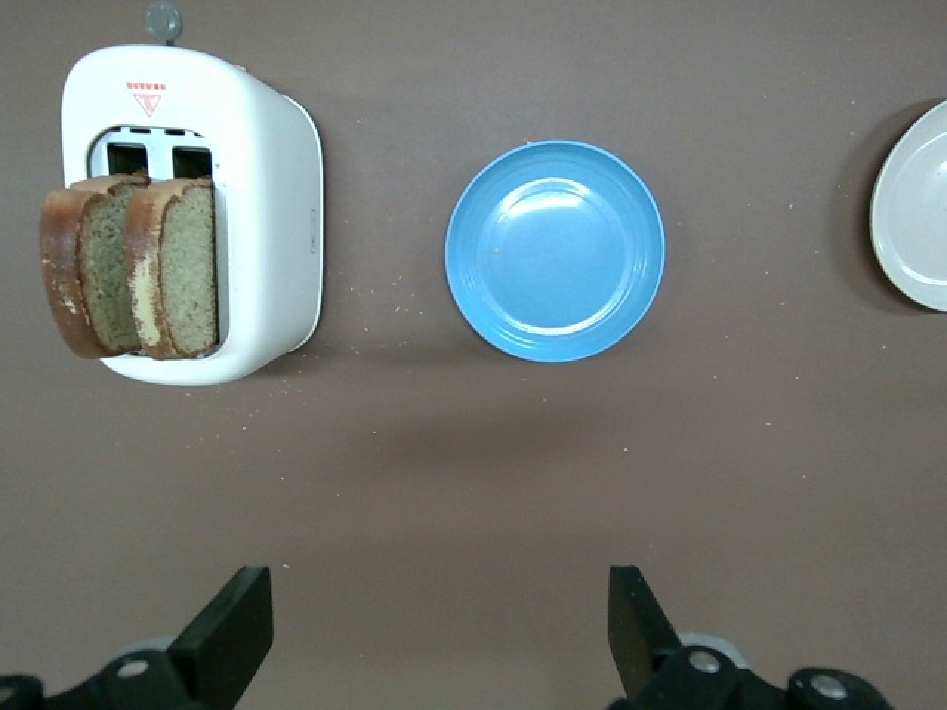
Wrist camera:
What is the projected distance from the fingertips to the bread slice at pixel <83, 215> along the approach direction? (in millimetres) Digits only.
155
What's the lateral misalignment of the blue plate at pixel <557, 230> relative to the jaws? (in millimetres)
right 82
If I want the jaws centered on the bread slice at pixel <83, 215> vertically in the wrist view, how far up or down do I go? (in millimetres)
up 129
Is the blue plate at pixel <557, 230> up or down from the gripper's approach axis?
up
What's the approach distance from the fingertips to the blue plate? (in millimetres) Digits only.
378
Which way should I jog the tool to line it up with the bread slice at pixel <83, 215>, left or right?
left
